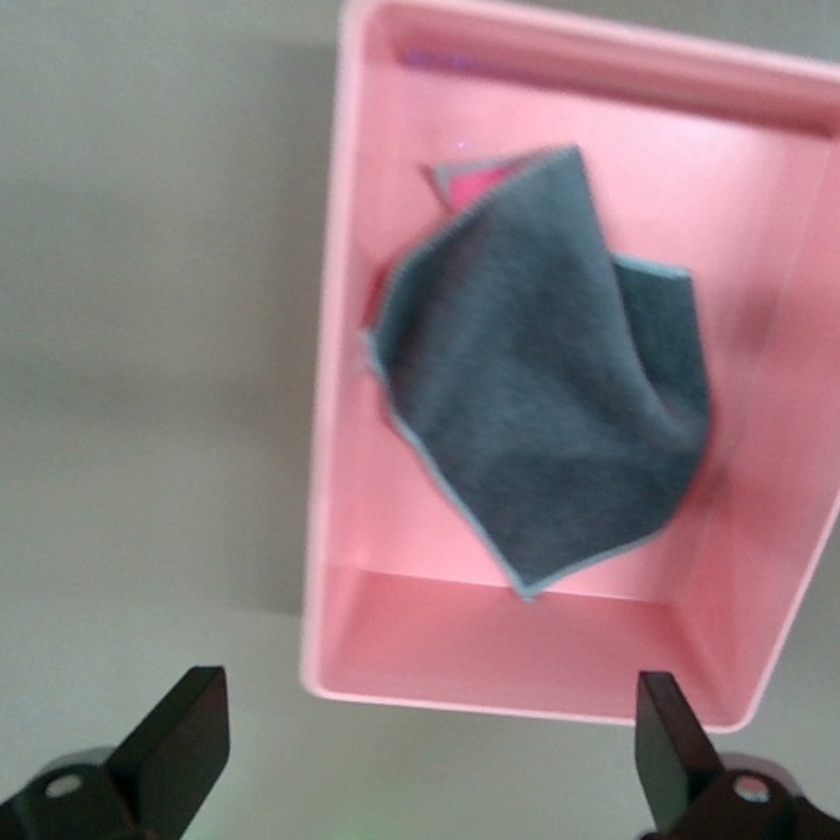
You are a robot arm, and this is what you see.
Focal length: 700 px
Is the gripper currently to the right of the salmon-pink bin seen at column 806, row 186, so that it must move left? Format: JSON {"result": false}
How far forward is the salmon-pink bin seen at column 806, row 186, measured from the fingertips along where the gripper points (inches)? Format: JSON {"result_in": 8.6}
